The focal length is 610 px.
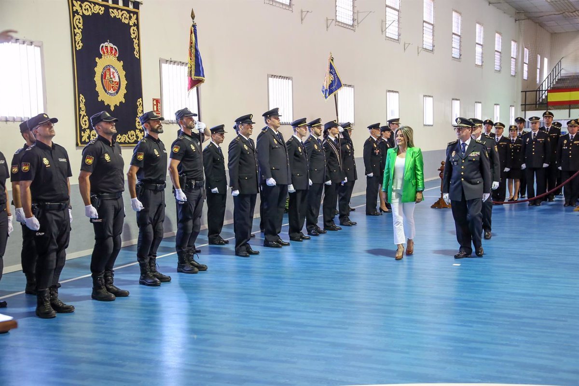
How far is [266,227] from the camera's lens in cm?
790

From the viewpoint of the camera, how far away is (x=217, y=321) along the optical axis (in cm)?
458

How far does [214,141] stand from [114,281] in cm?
297

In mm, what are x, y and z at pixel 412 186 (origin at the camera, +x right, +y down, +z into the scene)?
(1358, -67, 6707)

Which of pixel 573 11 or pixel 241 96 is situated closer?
pixel 241 96

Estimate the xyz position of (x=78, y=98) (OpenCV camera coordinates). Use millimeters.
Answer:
(-2575, -1159, 7418)

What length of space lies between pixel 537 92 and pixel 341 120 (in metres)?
18.6

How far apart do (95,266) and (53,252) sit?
0.49 metres

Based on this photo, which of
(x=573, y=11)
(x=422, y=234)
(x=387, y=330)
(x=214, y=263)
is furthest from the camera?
(x=573, y=11)

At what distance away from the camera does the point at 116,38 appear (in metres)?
7.88

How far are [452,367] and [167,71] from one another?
658 cm

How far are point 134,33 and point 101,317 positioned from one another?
15.3 feet

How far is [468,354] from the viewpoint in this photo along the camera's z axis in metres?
3.74

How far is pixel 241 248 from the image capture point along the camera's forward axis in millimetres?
7301

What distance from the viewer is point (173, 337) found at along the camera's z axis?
422 centimetres

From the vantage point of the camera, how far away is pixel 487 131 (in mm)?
11328

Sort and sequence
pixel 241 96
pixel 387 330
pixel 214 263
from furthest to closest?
pixel 241 96, pixel 214 263, pixel 387 330

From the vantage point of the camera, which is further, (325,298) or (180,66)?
(180,66)

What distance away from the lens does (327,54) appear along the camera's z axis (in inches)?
511

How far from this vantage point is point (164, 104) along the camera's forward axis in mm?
8797

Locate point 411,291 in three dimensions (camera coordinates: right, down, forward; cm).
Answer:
(108, 87, 538)

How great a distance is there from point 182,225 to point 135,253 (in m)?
1.62

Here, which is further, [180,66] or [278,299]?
[180,66]
